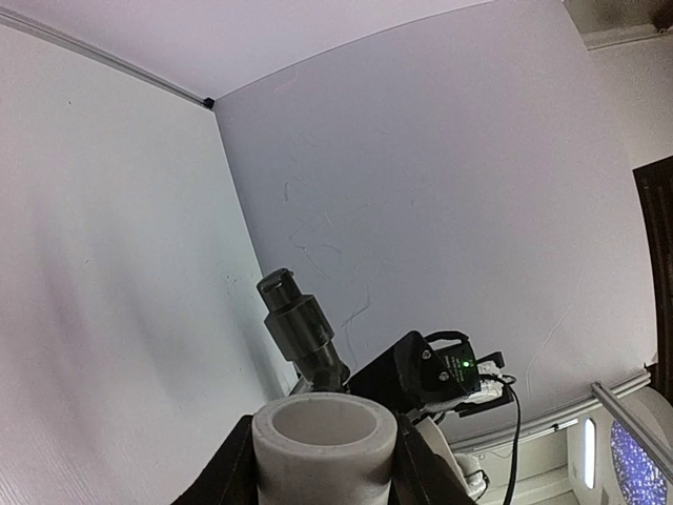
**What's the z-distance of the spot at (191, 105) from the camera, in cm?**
73.5

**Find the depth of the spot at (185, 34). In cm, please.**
55.3

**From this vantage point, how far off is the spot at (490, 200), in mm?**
743

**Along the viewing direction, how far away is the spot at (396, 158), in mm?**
784

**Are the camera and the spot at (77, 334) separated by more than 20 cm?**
Yep.

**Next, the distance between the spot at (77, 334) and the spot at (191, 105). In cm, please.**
58.7

